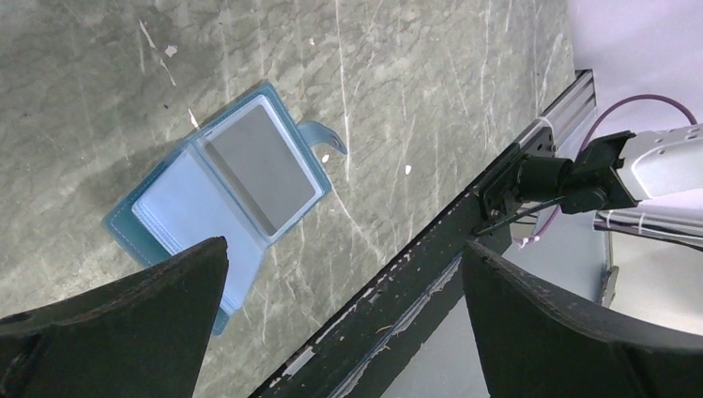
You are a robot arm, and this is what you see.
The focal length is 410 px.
Please determine whether the spot at pixel (435,198) is closer to the camera than the spot at pixel (162,390).
No.
Please determine whether the spot at pixel (551,123) is closer to the camera than the spot at pixel (543,188).
No.
Please determine whether the spot at pixel (225,176) is closer to the camera than the spot at pixel (424,76).
Yes.
Find the distance between the spot at pixel (255,207) and the camera.
~0.300 meters.
